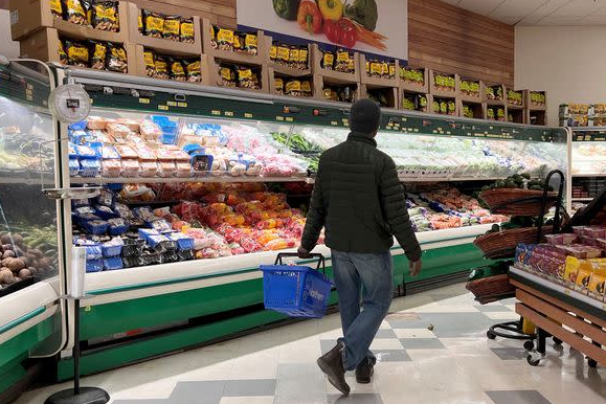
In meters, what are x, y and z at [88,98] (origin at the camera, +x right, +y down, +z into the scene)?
(-1.27, -0.61, 3.54)

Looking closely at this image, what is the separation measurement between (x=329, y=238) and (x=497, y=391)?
1402 millimetres

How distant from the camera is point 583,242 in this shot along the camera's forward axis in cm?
394

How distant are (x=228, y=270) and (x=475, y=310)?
2.66 m

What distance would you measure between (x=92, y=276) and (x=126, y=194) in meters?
1.23

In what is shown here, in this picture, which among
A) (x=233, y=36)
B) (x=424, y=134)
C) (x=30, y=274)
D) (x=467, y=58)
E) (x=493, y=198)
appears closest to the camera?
(x=30, y=274)

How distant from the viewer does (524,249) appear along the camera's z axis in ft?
13.7

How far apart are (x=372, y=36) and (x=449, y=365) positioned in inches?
206

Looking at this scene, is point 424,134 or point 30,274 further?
point 424,134

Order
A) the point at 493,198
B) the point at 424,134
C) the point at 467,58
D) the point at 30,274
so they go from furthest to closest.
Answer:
1. the point at 467,58
2. the point at 424,134
3. the point at 493,198
4. the point at 30,274

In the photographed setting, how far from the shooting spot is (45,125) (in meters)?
3.65

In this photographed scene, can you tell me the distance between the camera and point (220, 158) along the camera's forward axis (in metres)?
4.90

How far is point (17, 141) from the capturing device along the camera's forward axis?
3.49 meters

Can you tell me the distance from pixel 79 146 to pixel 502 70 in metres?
8.39

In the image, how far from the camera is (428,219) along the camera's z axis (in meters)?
6.74

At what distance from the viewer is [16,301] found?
3067mm

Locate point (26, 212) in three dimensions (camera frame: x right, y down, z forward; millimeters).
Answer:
(-1652, 68, 3559)

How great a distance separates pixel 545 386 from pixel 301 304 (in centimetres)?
164

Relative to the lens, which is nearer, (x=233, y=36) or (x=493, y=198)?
(x=493, y=198)

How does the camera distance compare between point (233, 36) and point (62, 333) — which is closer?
point (62, 333)

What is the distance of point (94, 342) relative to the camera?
393 cm

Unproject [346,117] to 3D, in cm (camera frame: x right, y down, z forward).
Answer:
(47, -89, 621)

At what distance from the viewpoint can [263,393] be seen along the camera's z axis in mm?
3541
